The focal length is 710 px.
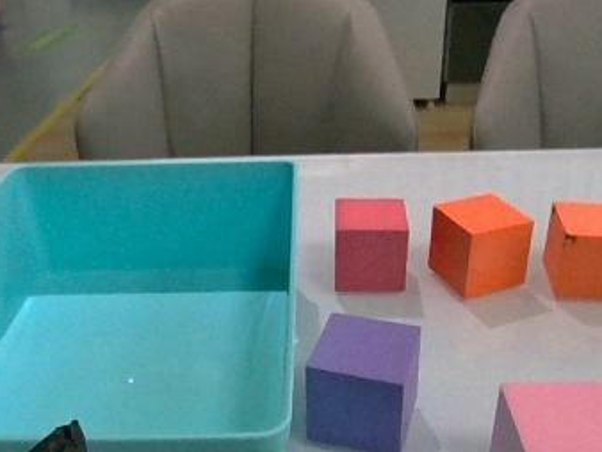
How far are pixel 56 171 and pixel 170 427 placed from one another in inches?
10.06

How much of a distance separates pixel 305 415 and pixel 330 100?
2.202 ft

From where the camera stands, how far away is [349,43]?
1040 millimetres

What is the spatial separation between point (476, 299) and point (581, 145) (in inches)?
22.98

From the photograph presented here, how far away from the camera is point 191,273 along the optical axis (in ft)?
2.075

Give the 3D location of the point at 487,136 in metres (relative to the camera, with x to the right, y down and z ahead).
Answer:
(0.256, -0.123, 0.990)

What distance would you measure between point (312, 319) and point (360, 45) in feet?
1.862

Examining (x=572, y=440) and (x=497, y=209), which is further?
(x=497, y=209)

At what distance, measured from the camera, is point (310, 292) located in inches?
24.02

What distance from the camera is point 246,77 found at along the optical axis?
1109mm

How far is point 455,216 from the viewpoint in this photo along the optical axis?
58.6 cm

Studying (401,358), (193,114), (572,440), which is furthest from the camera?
(193,114)

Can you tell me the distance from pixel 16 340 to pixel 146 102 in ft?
1.929

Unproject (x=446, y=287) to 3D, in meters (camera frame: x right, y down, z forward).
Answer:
(0.125, 0.053, 0.613)

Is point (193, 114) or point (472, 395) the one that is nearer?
point (472, 395)

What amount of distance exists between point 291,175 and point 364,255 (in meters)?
0.090

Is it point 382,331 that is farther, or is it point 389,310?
point 389,310

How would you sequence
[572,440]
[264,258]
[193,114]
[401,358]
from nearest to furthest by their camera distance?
[572,440]
[401,358]
[264,258]
[193,114]

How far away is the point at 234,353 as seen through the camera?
53.3 centimetres

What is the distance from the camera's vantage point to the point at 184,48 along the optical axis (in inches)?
42.70

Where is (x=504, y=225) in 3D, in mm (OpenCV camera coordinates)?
(163, 0, 570)

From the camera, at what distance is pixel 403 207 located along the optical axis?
60.8cm

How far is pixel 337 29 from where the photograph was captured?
1059 mm
